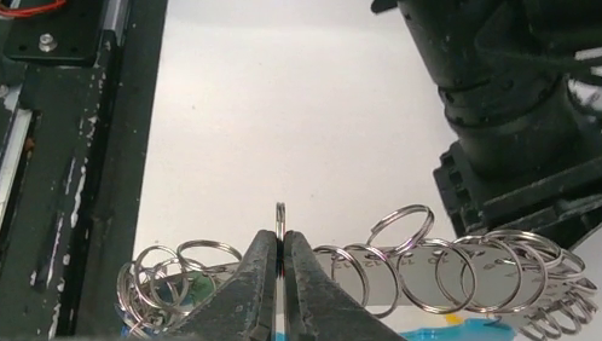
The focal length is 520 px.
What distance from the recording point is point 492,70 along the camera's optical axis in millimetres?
235

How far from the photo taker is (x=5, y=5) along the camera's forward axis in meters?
0.44

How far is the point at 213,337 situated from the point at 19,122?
36.9 centimetres

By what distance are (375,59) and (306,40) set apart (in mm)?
62

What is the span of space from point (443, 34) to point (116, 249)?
0.25m

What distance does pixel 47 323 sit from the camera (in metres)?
0.31

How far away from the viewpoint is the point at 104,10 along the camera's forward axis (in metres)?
0.44

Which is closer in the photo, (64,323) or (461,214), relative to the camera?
(461,214)

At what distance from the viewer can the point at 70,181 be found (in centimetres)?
36.3

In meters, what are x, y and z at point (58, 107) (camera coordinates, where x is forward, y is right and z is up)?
(0.394, -0.187, 0.049)

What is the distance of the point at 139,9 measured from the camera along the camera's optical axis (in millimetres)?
466

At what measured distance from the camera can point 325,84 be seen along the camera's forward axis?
0.43 m

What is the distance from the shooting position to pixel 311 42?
1.500ft

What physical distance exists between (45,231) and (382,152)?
0.25m

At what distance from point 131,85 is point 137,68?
0.060 ft

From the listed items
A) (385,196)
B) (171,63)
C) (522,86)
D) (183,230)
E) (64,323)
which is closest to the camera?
(522,86)

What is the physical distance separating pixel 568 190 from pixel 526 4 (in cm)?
10.0

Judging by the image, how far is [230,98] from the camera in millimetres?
417

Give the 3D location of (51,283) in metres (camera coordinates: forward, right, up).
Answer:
(0.324, -0.160, -0.072)

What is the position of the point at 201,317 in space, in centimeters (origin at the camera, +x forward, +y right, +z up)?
(8.5, -1.7, -2.4)

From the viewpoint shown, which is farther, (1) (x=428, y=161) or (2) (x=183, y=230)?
(1) (x=428, y=161)

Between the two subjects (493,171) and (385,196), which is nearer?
(493,171)

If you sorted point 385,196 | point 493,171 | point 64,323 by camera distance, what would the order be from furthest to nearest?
point 385,196, point 64,323, point 493,171
